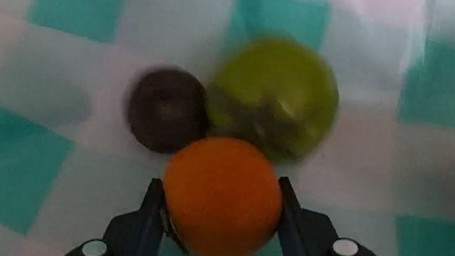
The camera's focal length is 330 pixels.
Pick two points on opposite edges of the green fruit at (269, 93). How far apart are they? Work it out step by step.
Actual size ≈ 4.9 cm
Edges: (219, 69), (331, 124)
Size in pixels = √((331 − 219)² + (124 − 69)²) = 125 px
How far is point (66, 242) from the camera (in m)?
0.114
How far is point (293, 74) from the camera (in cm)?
11.5
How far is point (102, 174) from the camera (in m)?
0.139
